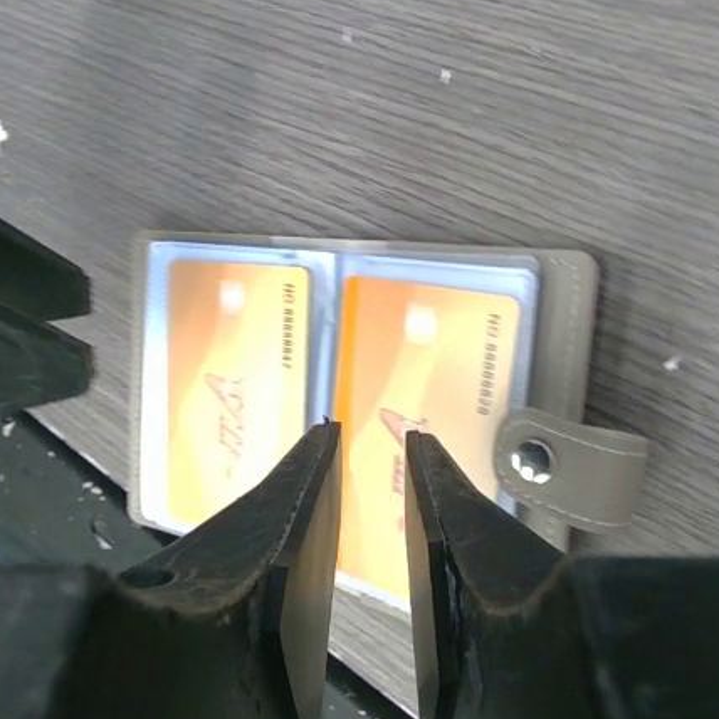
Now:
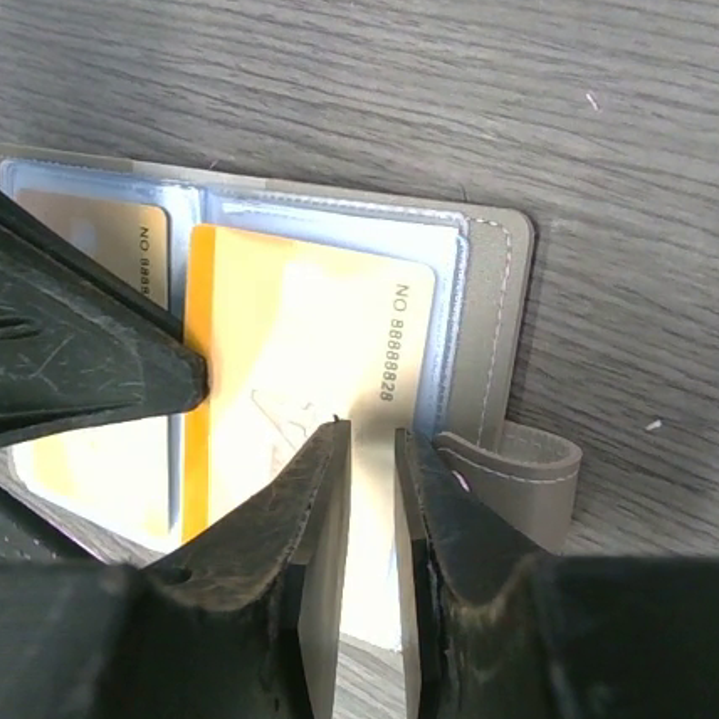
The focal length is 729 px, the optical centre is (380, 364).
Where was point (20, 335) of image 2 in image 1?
moved
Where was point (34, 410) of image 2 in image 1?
moved
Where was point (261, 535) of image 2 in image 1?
on the gripper
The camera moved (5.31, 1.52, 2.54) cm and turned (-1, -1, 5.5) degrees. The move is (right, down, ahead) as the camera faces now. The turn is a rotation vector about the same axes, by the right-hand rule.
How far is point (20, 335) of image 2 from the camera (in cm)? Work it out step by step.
Same point in image 1: it moved, so can't triangulate
Estimated depth ≈ 14.3 cm
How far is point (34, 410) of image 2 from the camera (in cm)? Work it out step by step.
Same point in image 1: it moved, so can't triangulate
Estimated depth ≈ 15.1 cm
